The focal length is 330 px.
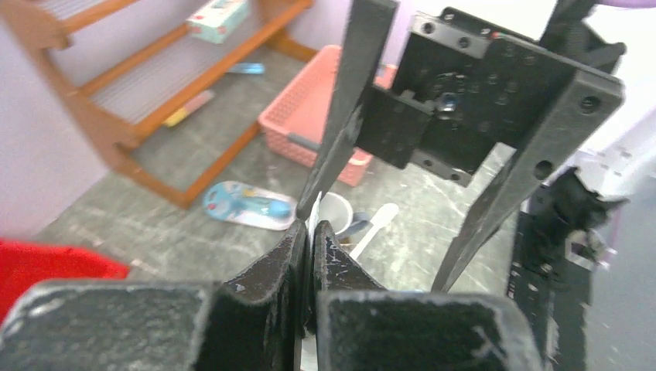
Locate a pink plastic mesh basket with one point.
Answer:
(325, 108)

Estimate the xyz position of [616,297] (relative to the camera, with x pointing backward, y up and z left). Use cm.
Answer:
(-53.6, -17.8, -46.9)

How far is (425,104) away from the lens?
19.6 cm

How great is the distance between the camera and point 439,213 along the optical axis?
1.982 ft

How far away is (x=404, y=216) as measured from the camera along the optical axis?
23.43 inches

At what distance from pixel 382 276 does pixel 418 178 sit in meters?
0.217

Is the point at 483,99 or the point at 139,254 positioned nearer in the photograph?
the point at 483,99

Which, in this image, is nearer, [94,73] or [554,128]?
[554,128]

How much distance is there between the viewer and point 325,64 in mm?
761

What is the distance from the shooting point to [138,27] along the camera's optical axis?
54.1 centimetres

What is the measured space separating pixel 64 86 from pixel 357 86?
453 mm

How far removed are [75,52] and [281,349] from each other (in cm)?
58.5

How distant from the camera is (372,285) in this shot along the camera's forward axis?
3.07 inches

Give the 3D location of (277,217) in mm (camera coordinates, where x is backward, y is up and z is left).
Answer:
(-564, -51, 84)

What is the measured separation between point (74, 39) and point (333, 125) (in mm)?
494

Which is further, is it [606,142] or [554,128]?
[606,142]

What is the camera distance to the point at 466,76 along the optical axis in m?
0.180

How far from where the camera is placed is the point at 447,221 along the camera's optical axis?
1.958 feet

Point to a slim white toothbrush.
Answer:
(375, 227)
